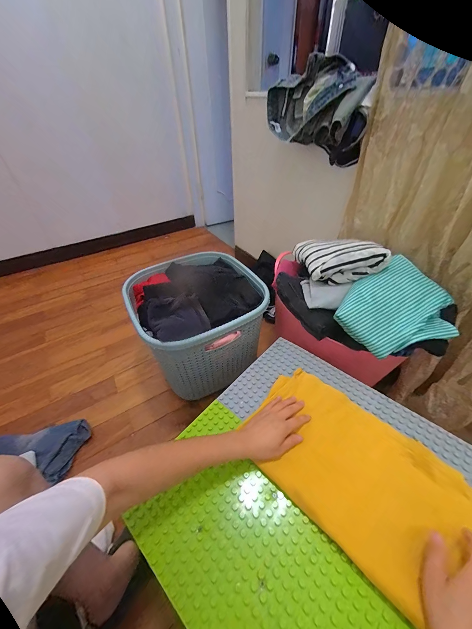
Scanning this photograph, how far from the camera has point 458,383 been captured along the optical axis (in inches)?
25.05

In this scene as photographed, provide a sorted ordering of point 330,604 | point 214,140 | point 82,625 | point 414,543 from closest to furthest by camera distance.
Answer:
point 330,604 < point 414,543 < point 82,625 < point 214,140

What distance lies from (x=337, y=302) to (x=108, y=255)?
1.584 m

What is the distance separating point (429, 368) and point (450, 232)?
0.365 metres

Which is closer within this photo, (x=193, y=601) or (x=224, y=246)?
(x=193, y=601)

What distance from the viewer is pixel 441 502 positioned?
15.41 inches

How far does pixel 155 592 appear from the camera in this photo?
54.4 centimetres

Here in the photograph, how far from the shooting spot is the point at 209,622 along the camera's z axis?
1.053ft

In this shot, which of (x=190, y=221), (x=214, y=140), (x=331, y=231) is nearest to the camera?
(x=331, y=231)

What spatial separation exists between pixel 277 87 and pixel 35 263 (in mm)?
1619

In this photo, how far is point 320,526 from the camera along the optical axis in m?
0.389

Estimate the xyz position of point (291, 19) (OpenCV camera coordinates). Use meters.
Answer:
(0.334, -1.782, 1.495)

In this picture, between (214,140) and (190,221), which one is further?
(190,221)

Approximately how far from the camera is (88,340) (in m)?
1.122

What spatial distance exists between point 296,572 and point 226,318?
497 millimetres

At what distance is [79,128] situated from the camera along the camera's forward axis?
0.689m

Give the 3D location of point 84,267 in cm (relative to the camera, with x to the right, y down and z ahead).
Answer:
(-97.2, -30.1, 157.1)

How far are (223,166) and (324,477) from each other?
1909 millimetres

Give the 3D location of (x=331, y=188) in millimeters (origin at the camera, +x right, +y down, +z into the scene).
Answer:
(412, -544, 1062)

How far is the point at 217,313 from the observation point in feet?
2.181

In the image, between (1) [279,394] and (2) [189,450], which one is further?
(1) [279,394]

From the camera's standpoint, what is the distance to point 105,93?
2.725ft

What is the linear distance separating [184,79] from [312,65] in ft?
3.653
